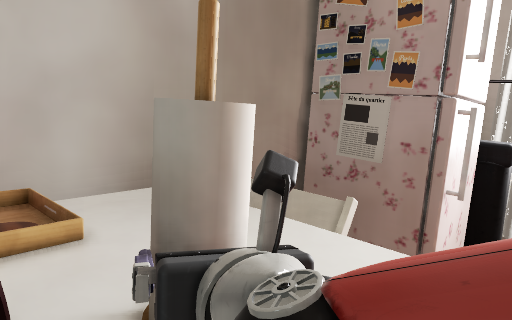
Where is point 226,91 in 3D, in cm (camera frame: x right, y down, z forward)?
(-11.1, -25.7, 134.5)

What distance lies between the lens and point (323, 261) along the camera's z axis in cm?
61.6

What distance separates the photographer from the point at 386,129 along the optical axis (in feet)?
4.724

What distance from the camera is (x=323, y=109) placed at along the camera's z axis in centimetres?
162.6

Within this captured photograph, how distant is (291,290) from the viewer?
13.9 centimetres

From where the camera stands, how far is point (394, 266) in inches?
5.09

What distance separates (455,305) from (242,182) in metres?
0.272

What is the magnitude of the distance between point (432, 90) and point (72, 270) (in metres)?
1.285

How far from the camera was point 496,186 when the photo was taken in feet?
5.829

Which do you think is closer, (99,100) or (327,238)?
(327,238)

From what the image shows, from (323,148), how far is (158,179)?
4.416 ft

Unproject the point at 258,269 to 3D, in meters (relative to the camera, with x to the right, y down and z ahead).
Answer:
(0.001, 0.052, 0.170)

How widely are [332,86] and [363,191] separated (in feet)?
1.571

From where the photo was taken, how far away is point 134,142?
1.091 m

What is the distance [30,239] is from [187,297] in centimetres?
47.3

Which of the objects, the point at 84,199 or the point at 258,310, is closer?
the point at 258,310

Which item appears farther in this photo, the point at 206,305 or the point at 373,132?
the point at 373,132

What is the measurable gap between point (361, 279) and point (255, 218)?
710 millimetres

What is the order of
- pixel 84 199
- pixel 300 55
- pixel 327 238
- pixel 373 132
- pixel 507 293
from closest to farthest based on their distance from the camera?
pixel 507 293, pixel 327 238, pixel 84 199, pixel 373 132, pixel 300 55

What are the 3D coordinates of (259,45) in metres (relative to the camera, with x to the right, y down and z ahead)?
(0.014, -0.462, 1.444)

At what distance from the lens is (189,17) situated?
1.175m

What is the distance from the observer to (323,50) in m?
1.605

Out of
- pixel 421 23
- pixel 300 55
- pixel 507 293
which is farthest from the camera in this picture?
pixel 300 55
